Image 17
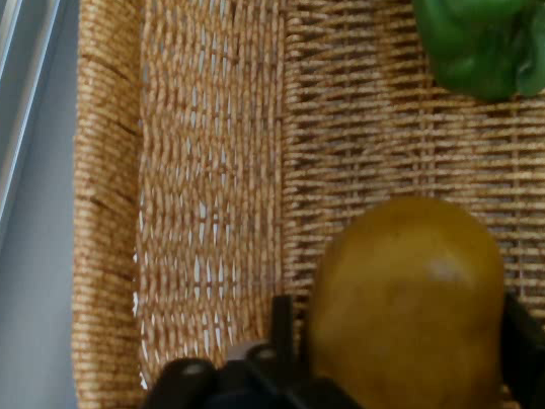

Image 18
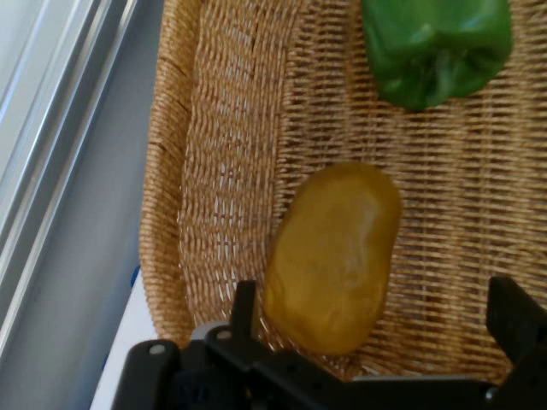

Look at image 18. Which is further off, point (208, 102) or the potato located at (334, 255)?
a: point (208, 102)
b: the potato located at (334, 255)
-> a
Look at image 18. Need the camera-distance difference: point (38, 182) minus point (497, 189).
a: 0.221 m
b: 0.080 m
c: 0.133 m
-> c
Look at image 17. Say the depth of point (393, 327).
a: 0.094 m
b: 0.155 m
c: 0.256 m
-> b
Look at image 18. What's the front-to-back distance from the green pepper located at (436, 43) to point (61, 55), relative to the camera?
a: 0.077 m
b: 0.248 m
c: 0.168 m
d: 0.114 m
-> c
